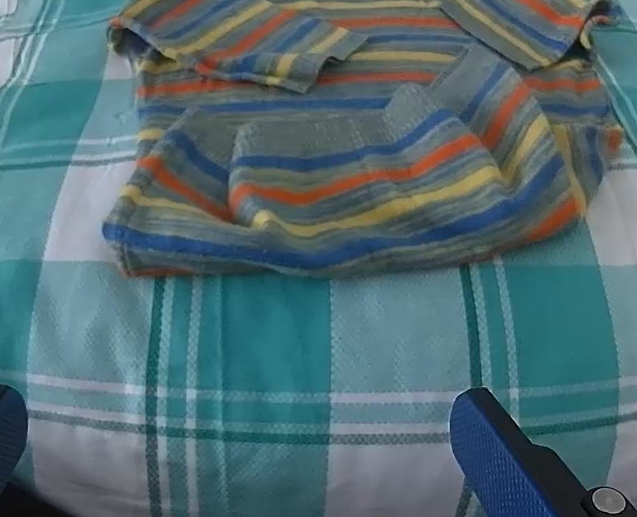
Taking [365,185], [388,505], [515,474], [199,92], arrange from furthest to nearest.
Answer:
[199,92] → [365,185] → [388,505] → [515,474]

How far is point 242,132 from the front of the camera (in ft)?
0.910

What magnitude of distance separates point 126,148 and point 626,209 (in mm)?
327

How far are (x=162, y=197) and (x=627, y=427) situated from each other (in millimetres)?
285

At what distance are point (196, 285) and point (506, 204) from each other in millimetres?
166

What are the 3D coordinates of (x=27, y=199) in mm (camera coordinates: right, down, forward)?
(-180, -37, 275)

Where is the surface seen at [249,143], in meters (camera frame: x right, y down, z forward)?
(-0.037, -0.064, 0.272)

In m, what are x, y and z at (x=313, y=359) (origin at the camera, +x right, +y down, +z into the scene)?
(-0.002, 0.048, 0.237)

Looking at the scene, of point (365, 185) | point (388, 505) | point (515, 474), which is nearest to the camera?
point (515, 474)

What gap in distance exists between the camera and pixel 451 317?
0.810 ft

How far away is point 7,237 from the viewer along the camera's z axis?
0.260 m

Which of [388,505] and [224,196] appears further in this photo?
[224,196]

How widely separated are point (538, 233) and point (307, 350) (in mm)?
138

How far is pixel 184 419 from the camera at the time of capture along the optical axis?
22.8cm

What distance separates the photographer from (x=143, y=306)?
0.245 m

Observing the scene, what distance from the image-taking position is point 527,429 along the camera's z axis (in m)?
0.228

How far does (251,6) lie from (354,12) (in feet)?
0.272

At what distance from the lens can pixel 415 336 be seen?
24.2 cm

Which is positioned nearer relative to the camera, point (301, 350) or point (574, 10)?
point (301, 350)

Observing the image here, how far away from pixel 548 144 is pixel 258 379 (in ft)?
0.686

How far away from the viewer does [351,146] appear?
0.933 ft

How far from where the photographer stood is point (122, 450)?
0.225 m

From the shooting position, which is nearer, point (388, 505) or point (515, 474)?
point (515, 474)
